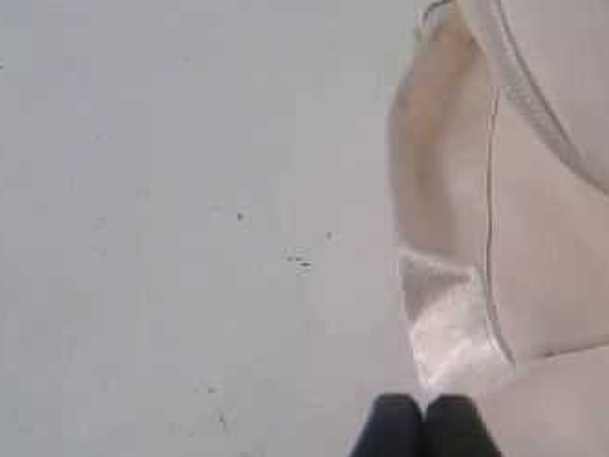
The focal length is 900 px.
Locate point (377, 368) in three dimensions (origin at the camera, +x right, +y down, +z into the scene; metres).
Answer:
(0.022, 0.041, 0.265)

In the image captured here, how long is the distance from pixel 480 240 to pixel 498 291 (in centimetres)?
2.1

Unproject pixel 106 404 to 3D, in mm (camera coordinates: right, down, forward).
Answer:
(-57, 52, 274)

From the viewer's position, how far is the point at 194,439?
0.260 metres

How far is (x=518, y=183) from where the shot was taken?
0.270 m

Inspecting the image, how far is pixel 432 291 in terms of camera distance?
0.906 ft

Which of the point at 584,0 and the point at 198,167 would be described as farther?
the point at 198,167

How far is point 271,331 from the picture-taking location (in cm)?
28.3

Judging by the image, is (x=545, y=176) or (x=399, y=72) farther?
(x=399, y=72)

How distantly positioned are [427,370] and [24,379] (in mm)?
123

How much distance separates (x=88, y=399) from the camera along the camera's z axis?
10.92 inches

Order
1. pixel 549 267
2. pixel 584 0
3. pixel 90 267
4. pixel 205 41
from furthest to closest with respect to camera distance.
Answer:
pixel 205 41
pixel 90 267
pixel 549 267
pixel 584 0

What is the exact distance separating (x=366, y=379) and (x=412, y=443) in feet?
0.540

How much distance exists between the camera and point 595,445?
20.3 centimetres

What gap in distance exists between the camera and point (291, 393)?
26.4 centimetres

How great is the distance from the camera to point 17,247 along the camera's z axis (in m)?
0.331

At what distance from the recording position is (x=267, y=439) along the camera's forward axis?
0.255 m

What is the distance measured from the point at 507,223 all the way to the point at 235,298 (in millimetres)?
92

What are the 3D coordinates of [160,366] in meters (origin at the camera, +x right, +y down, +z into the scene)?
(-0.043, 0.042, 0.281)

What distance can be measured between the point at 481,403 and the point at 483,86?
11.8 centimetres

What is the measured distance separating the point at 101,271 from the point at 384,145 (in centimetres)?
11.1

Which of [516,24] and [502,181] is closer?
[516,24]

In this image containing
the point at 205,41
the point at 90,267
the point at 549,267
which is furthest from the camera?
the point at 205,41
